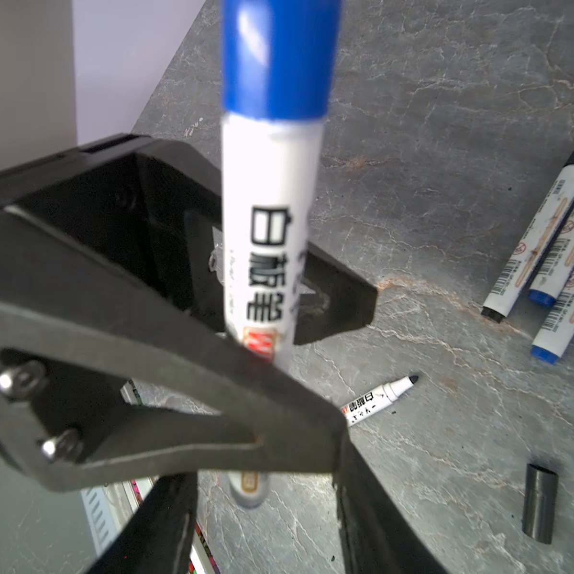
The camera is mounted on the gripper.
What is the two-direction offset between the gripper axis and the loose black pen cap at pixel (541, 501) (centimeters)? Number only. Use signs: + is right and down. +15.1, +9.5
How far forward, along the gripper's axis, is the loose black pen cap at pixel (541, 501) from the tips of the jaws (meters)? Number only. 0.042
